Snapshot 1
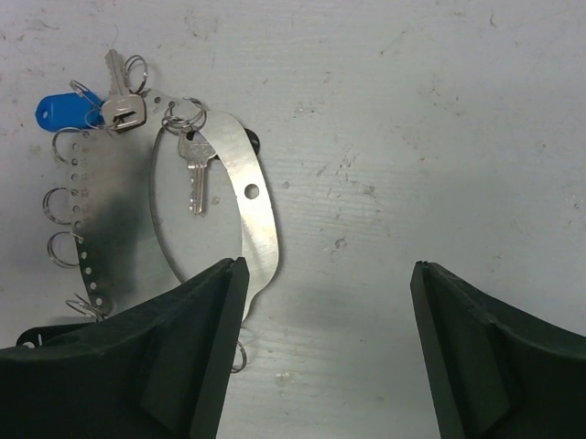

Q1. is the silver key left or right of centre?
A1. left

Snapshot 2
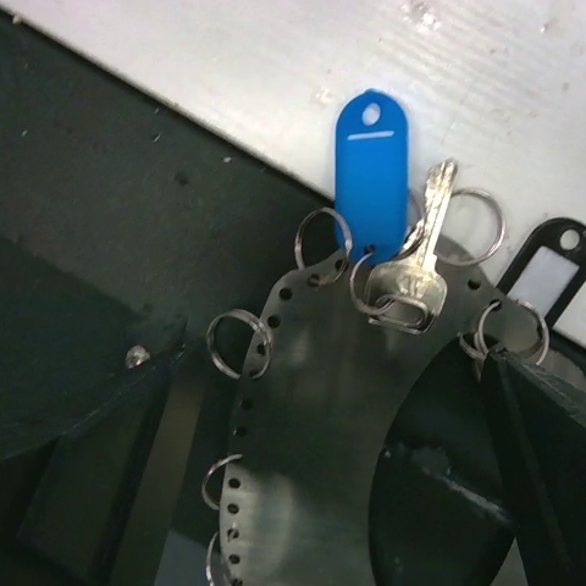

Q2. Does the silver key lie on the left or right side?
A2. right

